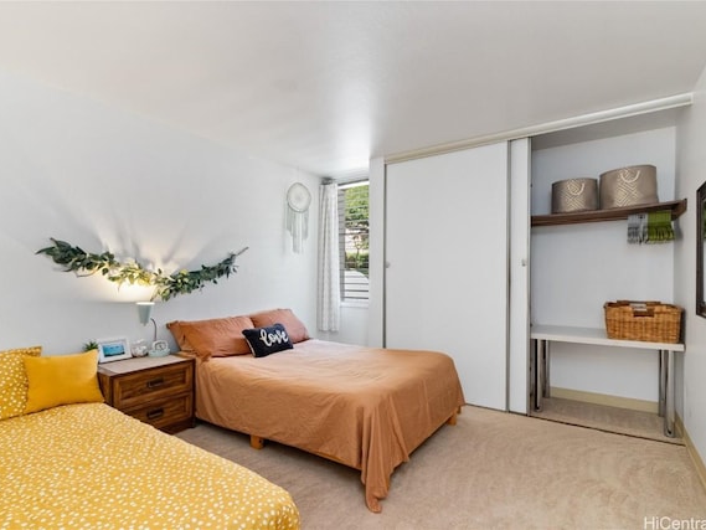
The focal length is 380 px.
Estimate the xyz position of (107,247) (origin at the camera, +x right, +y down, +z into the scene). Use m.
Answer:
(-1.95, -0.14, 3.00)

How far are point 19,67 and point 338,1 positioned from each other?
217 centimetres

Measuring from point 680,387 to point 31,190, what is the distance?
507cm

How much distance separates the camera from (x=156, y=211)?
3349 millimetres

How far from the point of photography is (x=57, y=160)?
2.71 metres

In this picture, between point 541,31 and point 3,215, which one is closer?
point 541,31

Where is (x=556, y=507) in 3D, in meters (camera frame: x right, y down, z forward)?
(1.11, 1.32, 2.09)

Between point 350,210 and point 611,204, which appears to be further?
point 350,210

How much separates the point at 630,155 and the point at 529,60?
6.44 feet

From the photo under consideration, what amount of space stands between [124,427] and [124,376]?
0.74 metres

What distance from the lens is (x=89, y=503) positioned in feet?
4.31

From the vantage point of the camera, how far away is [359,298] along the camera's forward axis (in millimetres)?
5001

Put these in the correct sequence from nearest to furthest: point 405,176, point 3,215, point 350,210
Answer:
point 3,215
point 405,176
point 350,210

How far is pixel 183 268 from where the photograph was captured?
3571mm

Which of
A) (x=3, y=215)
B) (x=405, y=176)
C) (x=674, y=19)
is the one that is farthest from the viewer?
(x=405, y=176)

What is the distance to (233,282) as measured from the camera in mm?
4040

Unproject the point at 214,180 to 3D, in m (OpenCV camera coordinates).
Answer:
(-1.40, -0.85, 3.84)

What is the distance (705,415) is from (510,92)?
2417 millimetres

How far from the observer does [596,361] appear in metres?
3.73

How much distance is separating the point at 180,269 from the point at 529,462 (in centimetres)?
322

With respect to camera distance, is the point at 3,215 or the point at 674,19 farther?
the point at 3,215

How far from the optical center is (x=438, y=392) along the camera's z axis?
2.86 metres

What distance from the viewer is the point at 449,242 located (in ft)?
12.6
